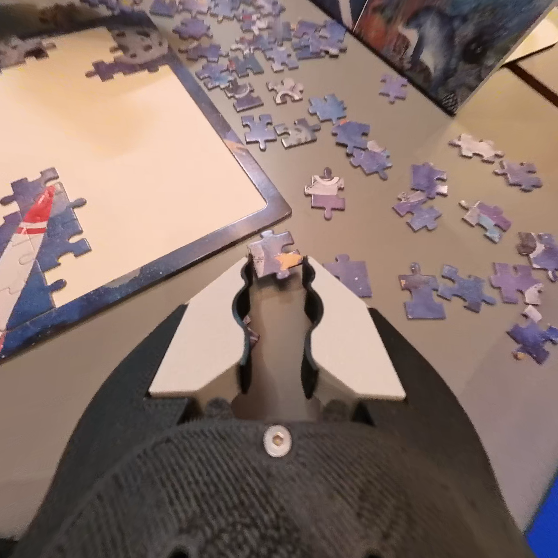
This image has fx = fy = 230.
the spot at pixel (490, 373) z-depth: 15 cm.
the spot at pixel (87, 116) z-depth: 20 cm.
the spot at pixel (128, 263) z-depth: 16 cm.
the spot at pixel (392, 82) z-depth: 24 cm.
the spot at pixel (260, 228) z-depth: 17 cm.
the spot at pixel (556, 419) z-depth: 14 cm.
